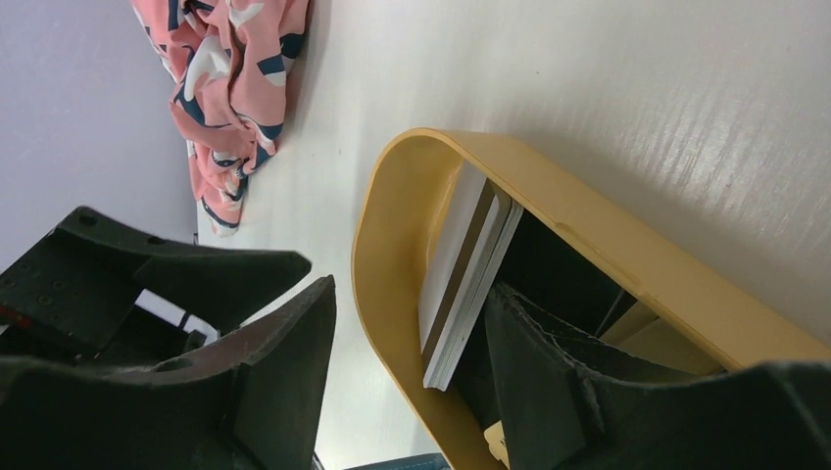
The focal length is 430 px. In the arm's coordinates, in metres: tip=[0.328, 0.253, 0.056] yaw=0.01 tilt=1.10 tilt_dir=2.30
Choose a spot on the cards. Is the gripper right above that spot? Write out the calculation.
Cards: at (473, 284)
Spot straight below the gripper: (441, 277)
Error right in the image ≈ 0.017 m
Error up in the image ≈ 0.002 m
Image right, in the arm's axes = (cos(yaw), sin(yaw)) = (cos(0.01), sin(0.01)) = (1.000, 0.010)
Image up, in the arm's axes = (-sin(yaw), cos(yaw)) = (-0.010, 1.000)
Move = error right × image right + error up × image up = 0.017 × (1.000, 0.010) + 0.002 × (-0.010, 1.000) = (0.017, 0.002) m
Target = tip + move = (0.328, 0.253) + (0.017, 0.002) = (0.345, 0.255) m
Distance to move = √(0.017² + 0.002²) = 0.017 m
Lined up (within 0.02 m)? 0.017 < 0.02, so yes
